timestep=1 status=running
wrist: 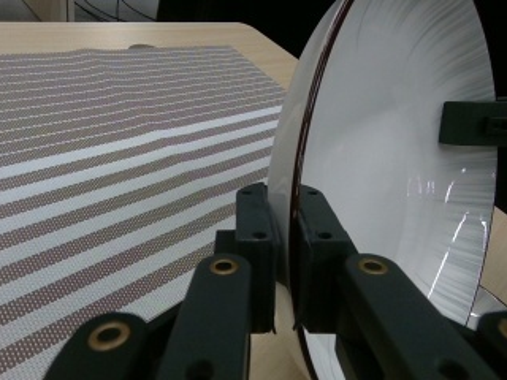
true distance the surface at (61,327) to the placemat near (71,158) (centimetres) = 13.4
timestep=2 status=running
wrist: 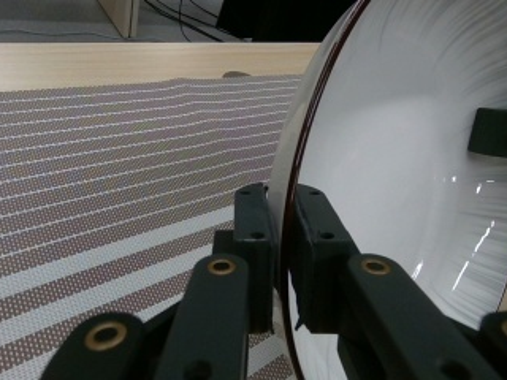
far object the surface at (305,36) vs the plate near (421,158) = surface at (305,36)
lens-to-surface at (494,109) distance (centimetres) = 17.1
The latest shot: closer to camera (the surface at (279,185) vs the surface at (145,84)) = surface at (279,185)
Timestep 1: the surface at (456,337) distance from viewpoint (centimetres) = 5.1
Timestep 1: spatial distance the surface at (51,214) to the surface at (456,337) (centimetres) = 24.1
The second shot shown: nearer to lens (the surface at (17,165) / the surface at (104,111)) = surface at (17,165)
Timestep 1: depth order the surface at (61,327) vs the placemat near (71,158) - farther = placemat near (71,158)
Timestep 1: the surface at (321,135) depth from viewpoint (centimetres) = 13.8
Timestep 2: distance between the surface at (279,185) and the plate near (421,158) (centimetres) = 12.1
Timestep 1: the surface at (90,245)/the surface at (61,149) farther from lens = surface at (61,149)
